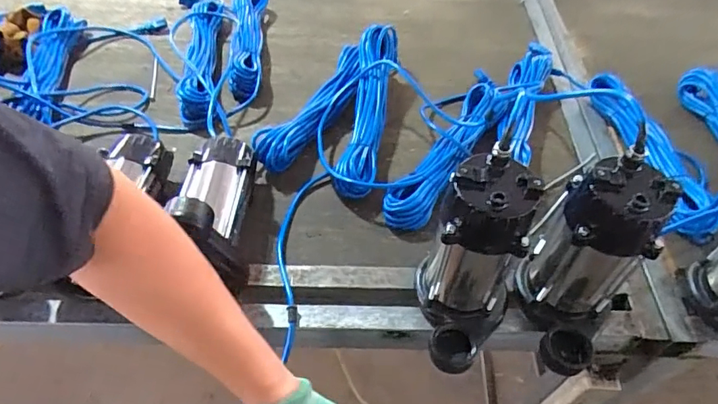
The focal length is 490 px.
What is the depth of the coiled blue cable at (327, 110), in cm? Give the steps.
Edge pixels: (377, 24), (343, 197)
Real size ~ 30.4 cm
Size in the image = sqrt((377 - 343)**2 + (197 - 24)**2) = 176 px
Distance from the camera = focal length * real size / size in the image = 490 * 30.4 / 176 = 84.6 cm
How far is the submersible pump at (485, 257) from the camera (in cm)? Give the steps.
Edge pixels: (510, 152), (433, 364)
Real size ~ 25.5 cm
Size in the image = sqrt((510 - 433)**2 + (364 - 152)**2) = 226 px
Distance from the camera = focal length * real size / size in the image = 490 * 25.5 / 226 = 55.3 cm
